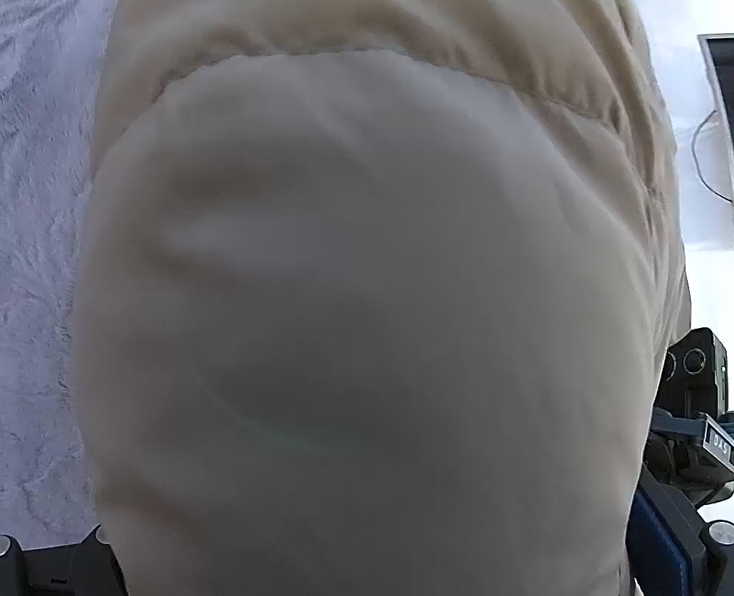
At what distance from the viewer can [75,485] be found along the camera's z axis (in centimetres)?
15.3

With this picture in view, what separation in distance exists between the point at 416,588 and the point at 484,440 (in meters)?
0.023

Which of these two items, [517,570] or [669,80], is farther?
[669,80]

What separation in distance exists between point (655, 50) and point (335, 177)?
1689mm

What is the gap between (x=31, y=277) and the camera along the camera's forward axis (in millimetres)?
150

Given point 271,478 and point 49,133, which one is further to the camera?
point 49,133

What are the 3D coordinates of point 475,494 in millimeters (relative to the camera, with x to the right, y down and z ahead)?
(14, 26, 54)

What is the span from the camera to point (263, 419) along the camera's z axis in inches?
2.16

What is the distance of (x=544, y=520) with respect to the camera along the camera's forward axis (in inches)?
2.24

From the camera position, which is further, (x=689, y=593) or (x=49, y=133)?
(x=49, y=133)

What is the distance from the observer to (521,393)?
0.057m

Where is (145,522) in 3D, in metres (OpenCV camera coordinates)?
(-0.035, 0.033, 0.057)

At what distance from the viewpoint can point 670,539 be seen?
6.5 centimetres

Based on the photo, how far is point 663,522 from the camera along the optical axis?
0.230 ft

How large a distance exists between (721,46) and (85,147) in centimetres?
165.4

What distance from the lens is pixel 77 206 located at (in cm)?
16.5

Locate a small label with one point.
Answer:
(721, 440)

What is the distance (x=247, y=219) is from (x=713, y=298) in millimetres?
1471
